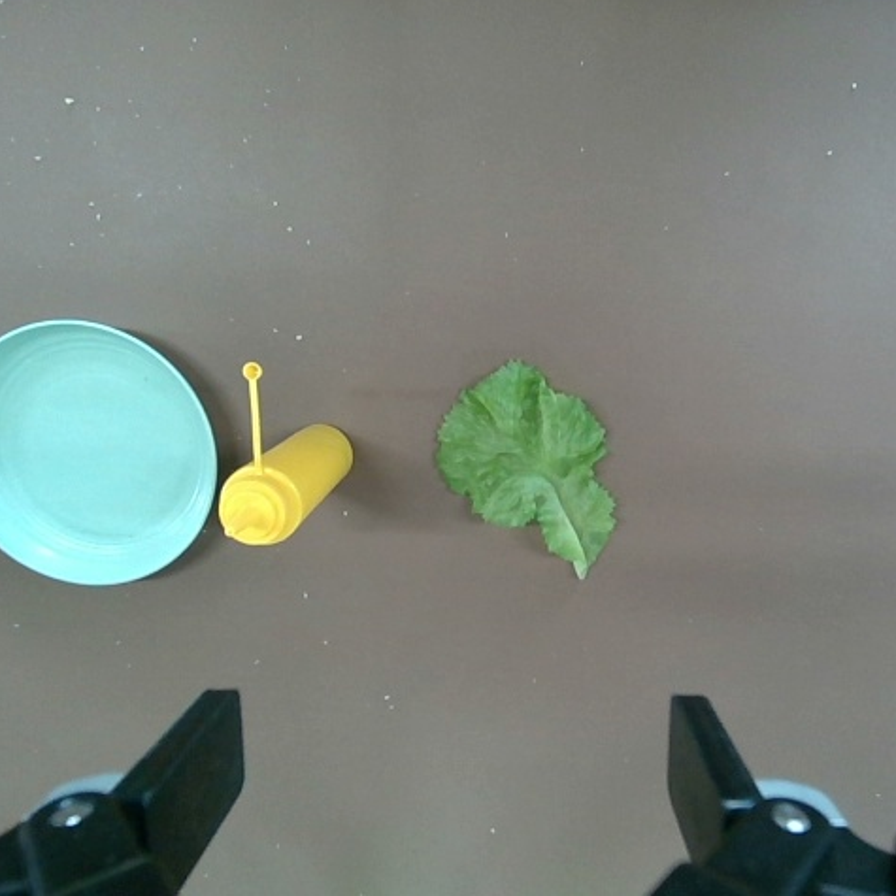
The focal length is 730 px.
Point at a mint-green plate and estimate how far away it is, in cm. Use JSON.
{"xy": [80, 444], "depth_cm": 54.9}
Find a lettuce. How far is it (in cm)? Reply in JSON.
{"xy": [519, 444], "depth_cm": 54.2}
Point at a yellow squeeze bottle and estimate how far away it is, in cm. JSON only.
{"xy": [272, 491], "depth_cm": 40.8}
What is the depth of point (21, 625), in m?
0.585
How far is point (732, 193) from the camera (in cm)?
51.3
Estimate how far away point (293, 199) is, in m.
0.517
